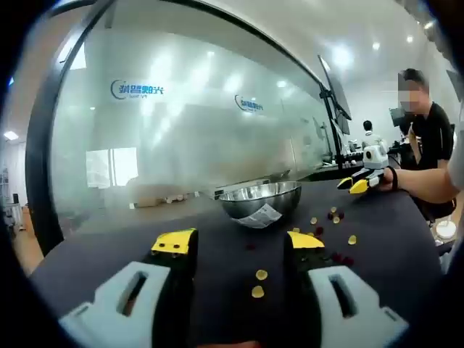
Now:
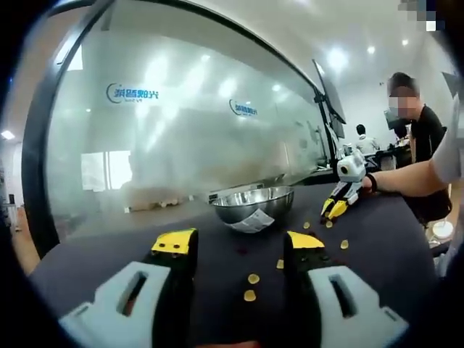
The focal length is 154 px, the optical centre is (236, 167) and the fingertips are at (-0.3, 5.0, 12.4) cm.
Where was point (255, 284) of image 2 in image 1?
[263, 280]
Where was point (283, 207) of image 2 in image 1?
[291, 202]
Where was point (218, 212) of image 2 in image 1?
[225, 207]
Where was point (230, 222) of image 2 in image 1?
[237, 217]
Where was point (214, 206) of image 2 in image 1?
[221, 201]
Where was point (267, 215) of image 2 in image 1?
[275, 210]
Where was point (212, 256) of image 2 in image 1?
[216, 253]
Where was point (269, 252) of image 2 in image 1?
[276, 248]
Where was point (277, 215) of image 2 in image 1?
[284, 210]
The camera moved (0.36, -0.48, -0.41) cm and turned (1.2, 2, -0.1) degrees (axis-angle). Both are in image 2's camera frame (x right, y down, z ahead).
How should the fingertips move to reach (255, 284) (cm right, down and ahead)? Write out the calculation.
Same point in image 1: (263, 280)
Lens distortion: too large to triangulate
Depth by eye ~ 16.3 cm
Right of the camera ~ 2.7 cm
Down from the camera ~ 15.9 cm
Offset = (right, down, depth) - fingertips = (2.7, 15.9, 16.3) - (-0.3, 5.0, 12.4) = (3.0, 10.9, 3.9) cm
Is that point where the fingertips would close? no
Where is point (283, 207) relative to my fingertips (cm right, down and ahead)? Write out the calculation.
Same point in image 1: (291, 202)
Lens distortion: small
Corrected for the turn = (291, 202) rotated by (-1.2, -2, 0.1) degrees = (285, 205)
Parallax in x = 285 - 283 = 2 px, too small to triangulate
Depth by eye ~ 30.4 cm
Right of the camera ~ 10.0 cm
Down from the camera ~ 8.4 cm
Offset = (right, down, depth) - fingertips = (10.0, 8.4, 30.4) - (-0.3, 5.0, 12.4) = (10.3, 3.4, 18.0) cm
Is that point where the fingertips would close? no
